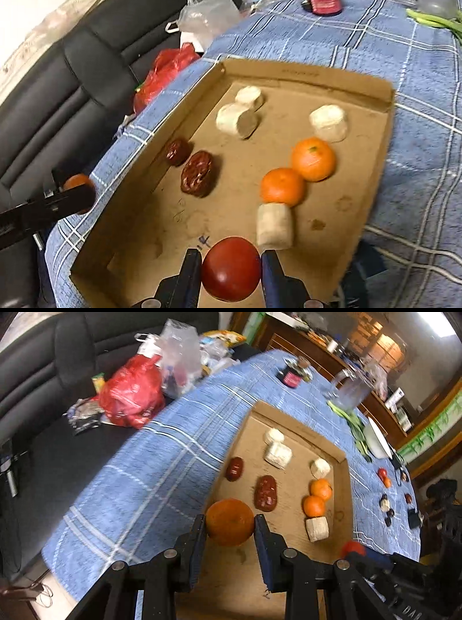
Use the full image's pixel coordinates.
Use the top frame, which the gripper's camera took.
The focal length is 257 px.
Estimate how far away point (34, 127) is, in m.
0.830
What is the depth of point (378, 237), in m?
0.167
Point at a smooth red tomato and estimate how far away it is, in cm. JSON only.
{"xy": [231, 269], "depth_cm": 10.8}
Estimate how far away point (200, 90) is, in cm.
27.8
